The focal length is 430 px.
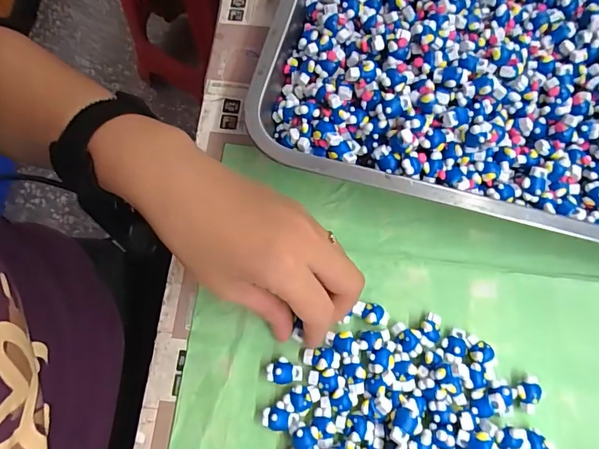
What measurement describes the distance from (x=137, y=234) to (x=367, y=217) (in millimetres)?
158

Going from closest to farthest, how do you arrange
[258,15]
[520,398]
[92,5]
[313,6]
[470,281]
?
[520,398] → [470,281] → [313,6] → [258,15] → [92,5]

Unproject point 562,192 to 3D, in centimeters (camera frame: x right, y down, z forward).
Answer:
(17.3, -2.1, 28.2)

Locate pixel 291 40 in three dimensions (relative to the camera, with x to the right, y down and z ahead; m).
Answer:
(-0.006, -0.136, 0.318)

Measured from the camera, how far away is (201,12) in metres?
0.937

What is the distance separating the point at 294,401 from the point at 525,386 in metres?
0.140

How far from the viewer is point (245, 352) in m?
0.270

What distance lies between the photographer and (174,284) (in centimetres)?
28.4

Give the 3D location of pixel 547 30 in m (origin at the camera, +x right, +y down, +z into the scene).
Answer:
(0.178, -0.139, 0.309)

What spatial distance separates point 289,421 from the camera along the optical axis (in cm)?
25.3

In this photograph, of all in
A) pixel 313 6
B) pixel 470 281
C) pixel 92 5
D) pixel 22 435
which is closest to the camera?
pixel 22 435

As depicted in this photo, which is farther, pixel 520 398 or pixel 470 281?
pixel 470 281

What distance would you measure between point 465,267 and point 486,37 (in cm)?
16.0

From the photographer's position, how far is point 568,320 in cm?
27.9

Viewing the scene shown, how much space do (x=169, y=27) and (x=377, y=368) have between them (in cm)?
145.6

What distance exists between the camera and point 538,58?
1.009 feet

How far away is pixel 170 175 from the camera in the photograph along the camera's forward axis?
23.0cm

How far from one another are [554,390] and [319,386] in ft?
0.486

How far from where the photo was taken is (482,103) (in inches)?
10.93

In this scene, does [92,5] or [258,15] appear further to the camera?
[92,5]

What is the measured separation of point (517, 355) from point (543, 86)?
0.183 metres

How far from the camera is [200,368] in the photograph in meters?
0.266

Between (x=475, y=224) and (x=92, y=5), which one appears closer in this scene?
(x=475, y=224)
